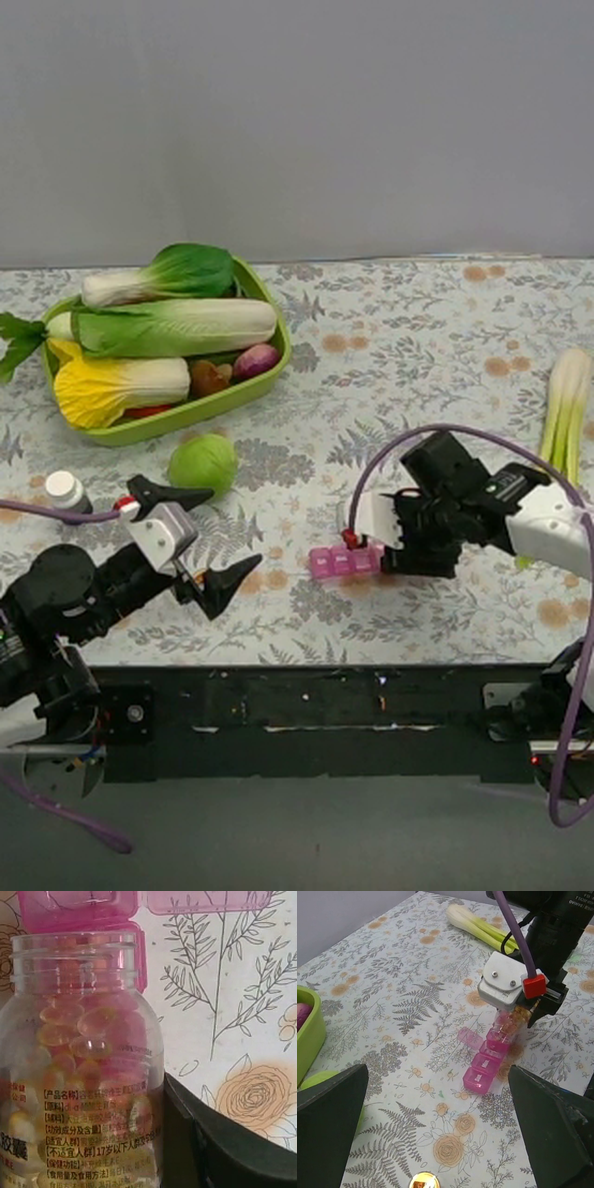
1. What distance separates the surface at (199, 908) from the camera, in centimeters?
It's 16.0 centimeters away.
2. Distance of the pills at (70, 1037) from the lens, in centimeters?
Estimated at 10.4 centimeters.
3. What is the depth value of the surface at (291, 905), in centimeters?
Looks like 17.9 centimeters.
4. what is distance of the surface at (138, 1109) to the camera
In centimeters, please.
I'd estimate 11.1 centimeters.
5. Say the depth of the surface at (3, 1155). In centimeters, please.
Roughly 10.9 centimeters.
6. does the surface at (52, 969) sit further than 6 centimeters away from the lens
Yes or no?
yes
